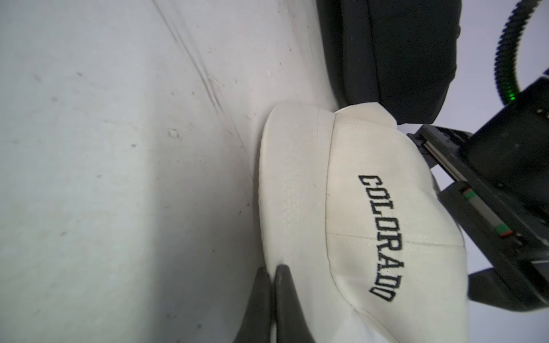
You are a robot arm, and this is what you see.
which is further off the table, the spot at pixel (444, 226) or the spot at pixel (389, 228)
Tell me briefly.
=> The spot at pixel (444, 226) is higher.
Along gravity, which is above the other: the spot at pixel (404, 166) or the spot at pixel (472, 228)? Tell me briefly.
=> It's the spot at pixel (472, 228).
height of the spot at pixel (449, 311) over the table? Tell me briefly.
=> It's 8.4 cm up.
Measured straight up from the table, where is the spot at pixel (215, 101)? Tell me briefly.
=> It's 0.0 cm up.
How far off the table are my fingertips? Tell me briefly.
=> I'd estimate 2.0 cm.
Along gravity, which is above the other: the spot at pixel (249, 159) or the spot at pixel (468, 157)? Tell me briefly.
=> The spot at pixel (468, 157) is higher.
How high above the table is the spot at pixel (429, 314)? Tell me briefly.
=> It's 7.4 cm up.
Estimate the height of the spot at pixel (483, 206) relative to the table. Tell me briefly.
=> Its height is 10.6 cm.
